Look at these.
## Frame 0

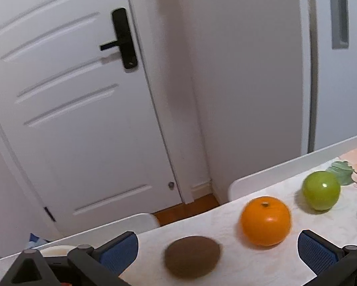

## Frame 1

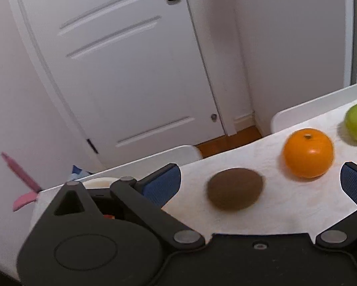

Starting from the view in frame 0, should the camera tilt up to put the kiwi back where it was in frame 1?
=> no
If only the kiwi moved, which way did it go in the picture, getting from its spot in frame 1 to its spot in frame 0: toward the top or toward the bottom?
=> toward the bottom
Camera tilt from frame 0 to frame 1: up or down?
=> down
